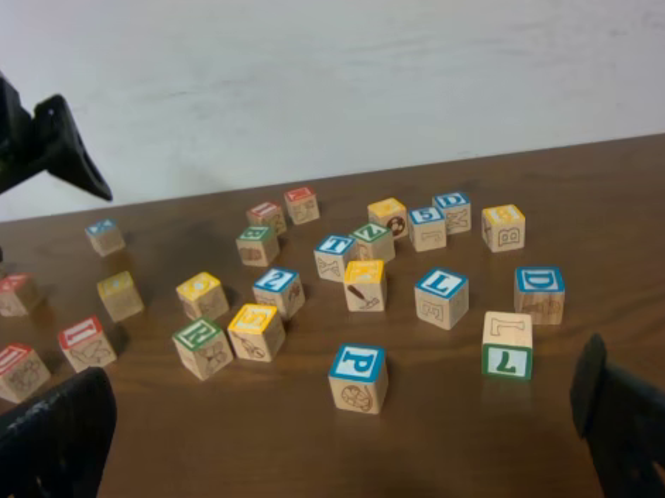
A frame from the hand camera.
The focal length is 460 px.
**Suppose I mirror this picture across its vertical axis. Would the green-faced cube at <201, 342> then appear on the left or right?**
right

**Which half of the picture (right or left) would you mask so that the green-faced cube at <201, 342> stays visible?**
right

